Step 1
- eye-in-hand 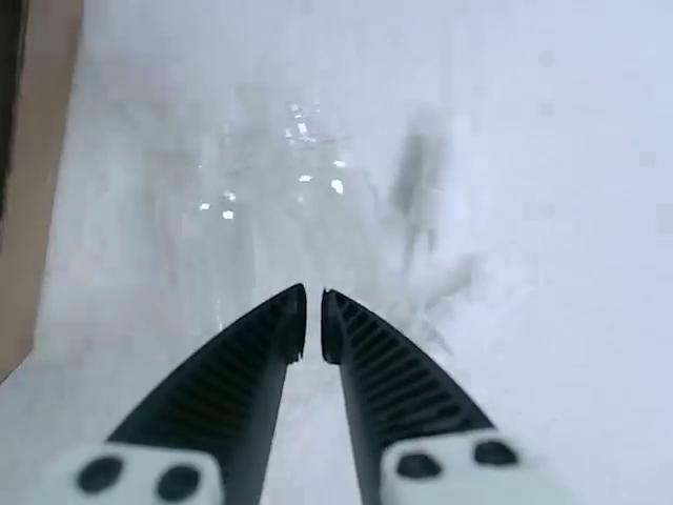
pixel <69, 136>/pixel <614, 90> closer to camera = Pixel <69, 136>
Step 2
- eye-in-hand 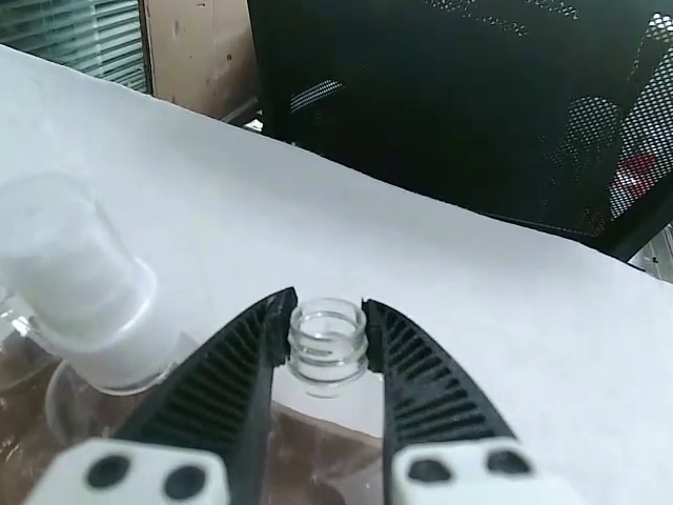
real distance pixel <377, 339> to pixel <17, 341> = 20 centimetres
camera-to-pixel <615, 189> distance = 48 centimetres
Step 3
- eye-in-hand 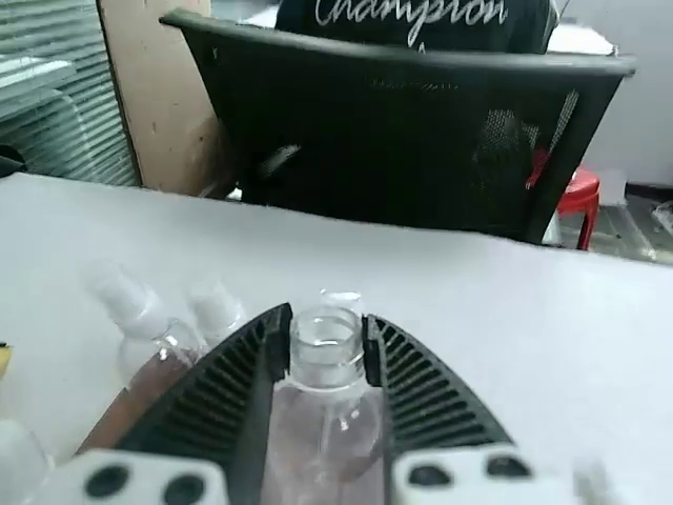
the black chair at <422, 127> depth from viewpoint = 59 centimetres
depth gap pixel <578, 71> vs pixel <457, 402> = 38 centimetres
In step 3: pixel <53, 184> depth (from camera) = 60 centimetres
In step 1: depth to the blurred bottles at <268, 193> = 21 centimetres
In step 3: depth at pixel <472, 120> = 56 centimetres
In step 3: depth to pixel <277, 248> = 51 centimetres
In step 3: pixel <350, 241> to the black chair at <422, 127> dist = 18 centimetres
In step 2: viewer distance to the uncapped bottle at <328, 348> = 13 centimetres
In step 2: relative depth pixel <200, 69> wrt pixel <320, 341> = 146 centimetres
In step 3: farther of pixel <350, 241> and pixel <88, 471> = Pixel <350, 241>
